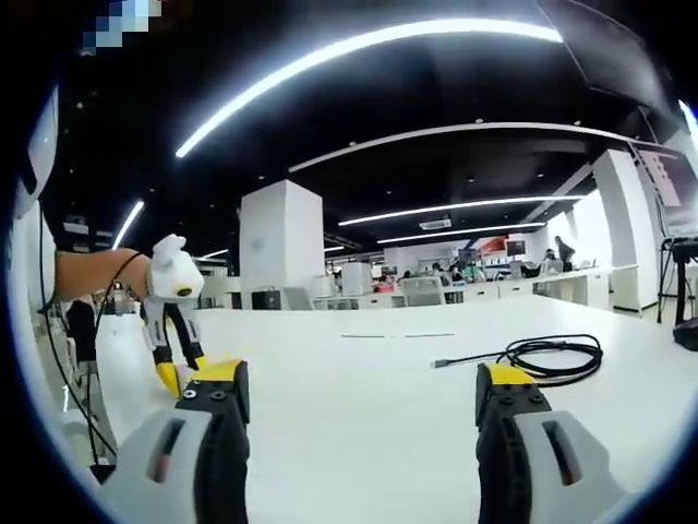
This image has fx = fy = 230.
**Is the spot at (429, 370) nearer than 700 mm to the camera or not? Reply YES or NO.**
YES.

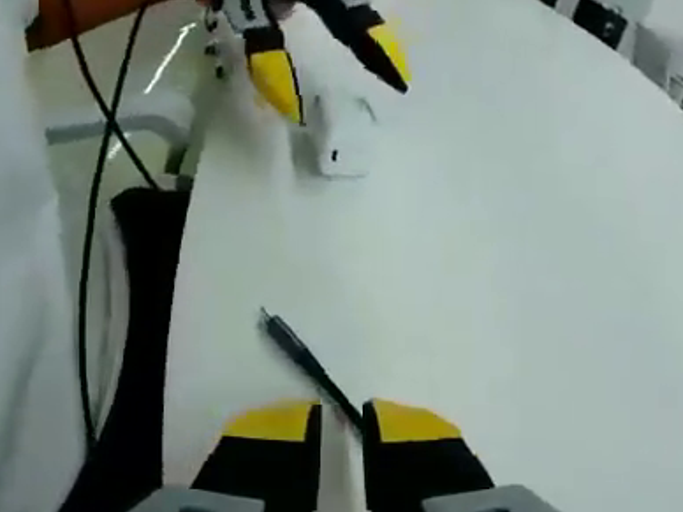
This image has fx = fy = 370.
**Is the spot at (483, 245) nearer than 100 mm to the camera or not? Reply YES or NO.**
NO.

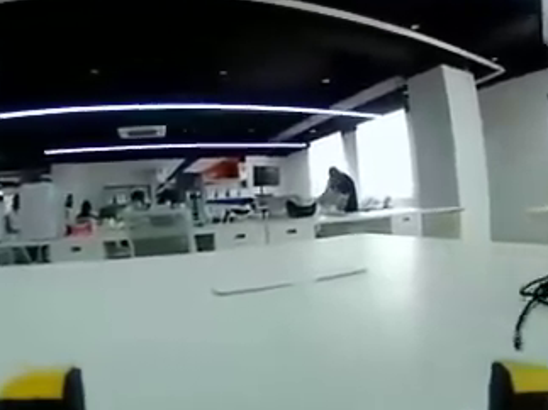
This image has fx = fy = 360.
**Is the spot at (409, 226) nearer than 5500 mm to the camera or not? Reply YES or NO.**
YES.

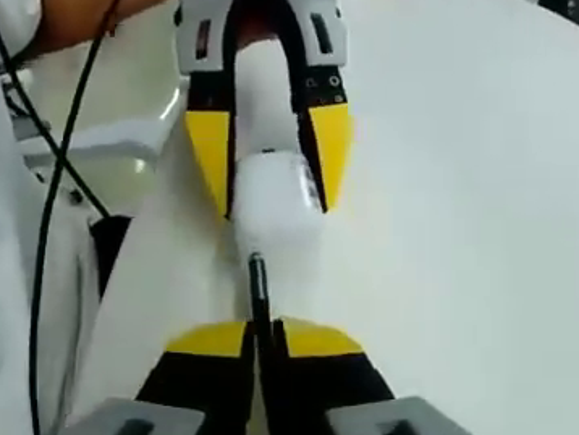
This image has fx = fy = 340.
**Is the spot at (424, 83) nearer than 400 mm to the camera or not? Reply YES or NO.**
YES.

